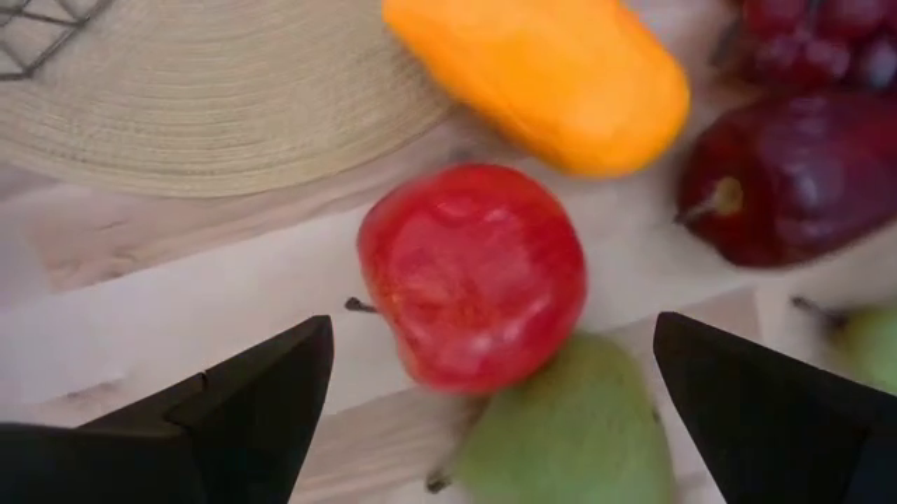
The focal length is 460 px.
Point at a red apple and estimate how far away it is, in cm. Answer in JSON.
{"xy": [471, 249], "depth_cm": 13.0}
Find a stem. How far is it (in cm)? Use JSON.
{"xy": [359, 307], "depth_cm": 20.5}
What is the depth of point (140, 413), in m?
0.06
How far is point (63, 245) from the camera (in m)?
0.19
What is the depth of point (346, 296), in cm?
20.4
